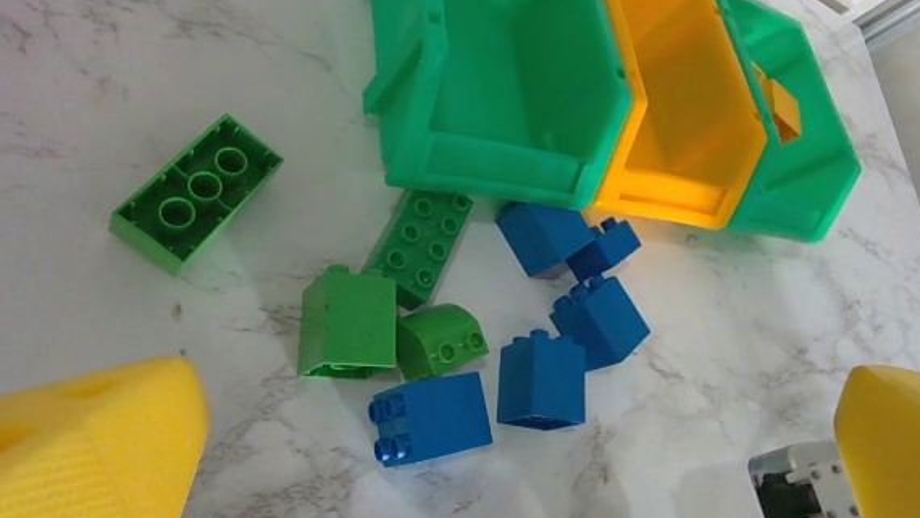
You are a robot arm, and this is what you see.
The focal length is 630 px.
**Centered and lined up on top of the green brick @ (181, 208), would the green plastic bin @ (496, 92) extend past both ends of it?**
yes

**Answer true or false: the green plastic bin @ (496, 92) would be the shorter one if set beside the green brick @ (181, 208).**
false

**After a quarter turn to the right, which edge would the green brick @ (181, 208) be closer to, the bottom or top?**
top

